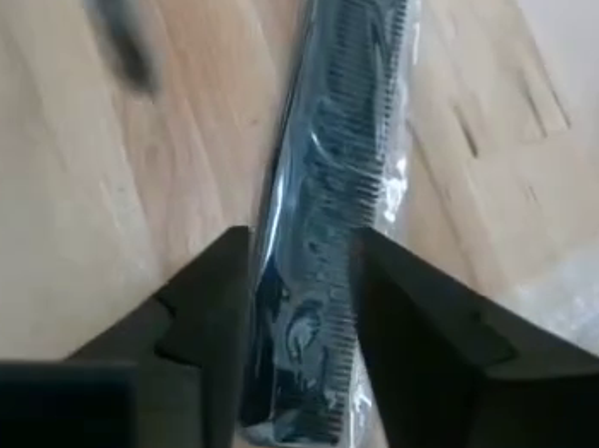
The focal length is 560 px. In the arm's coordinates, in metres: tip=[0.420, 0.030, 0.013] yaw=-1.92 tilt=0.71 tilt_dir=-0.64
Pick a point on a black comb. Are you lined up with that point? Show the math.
Black comb: at (326, 137)
Spot straight below the gripper: (268, 263)
Offset right in the image ≈ 0.016 m
Offset up in the image ≈ 0.032 m
Image right, in the arm's axes = (cos(yaw), sin(yaw)) = (cos(-1.92), sin(-1.92)) = (-0.342, -0.940)
Image up, in the arm's axes = (-sin(yaw), cos(yaw)) = (0.940, -0.342)
Move = offset right × image right + offset up × image up = 0.016 × (-0.342, -0.940) + 0.032 × (0.940, -0.342) = (0.025, -0.026) m
New position = tip + move = (0.420, 0.030) + (0.025, -0.026) = (0.445, 0.004) m
Length of the move = √(0.025² + (-0.026)²) = 0.036 m
Lined up (within 0.02 m)? 0.036 ≥ 0.02, so no
